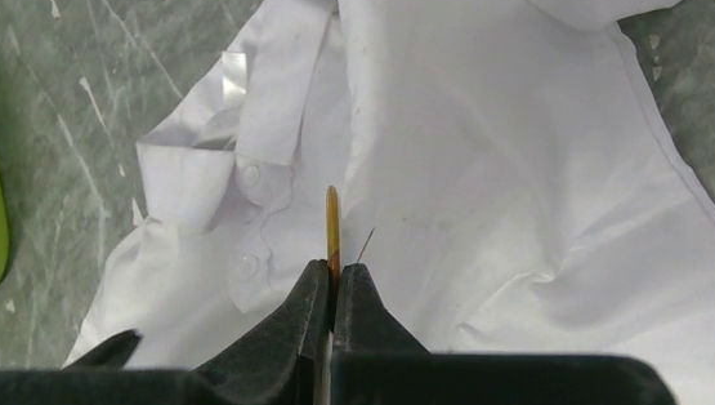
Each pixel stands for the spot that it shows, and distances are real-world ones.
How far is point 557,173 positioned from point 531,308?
0.209 ft

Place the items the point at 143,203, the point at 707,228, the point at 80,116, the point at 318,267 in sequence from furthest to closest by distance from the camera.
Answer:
the point at 80,116, the point at 143,203, the point at 707,228, the point at 318,267

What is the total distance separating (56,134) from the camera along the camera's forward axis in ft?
1.49

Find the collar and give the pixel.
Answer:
(245, 143)

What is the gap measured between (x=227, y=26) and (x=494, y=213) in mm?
217

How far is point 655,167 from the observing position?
240 millimetres

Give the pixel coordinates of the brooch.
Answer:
(334, 227)

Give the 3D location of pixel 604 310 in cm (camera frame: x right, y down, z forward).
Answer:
(10.9, 4.8, 24.5)

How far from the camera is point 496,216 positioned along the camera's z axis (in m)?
0.26

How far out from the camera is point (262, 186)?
298 mm

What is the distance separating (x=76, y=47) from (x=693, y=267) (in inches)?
17.53

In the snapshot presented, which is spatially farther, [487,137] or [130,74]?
[130,74]

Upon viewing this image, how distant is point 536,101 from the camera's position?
10.14 inches

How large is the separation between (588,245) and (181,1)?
30.8cm

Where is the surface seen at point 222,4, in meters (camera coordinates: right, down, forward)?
(-0.089, -0.130, 0.369)

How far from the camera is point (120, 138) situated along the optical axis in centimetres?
41.5

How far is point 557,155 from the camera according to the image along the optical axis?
0.26 meters

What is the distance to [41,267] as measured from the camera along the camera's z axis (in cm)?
46.0

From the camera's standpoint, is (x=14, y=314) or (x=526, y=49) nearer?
(x=526, y=49)
